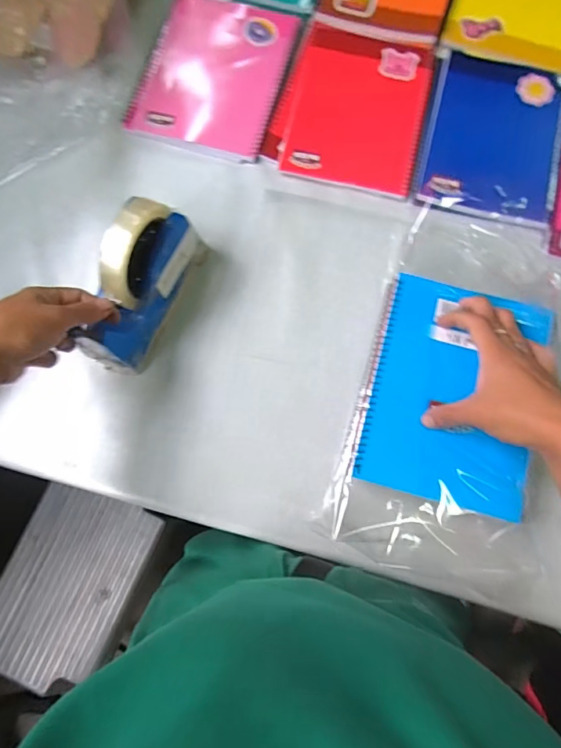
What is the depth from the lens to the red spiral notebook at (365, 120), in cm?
52.1
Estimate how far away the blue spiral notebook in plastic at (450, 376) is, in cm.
40.6
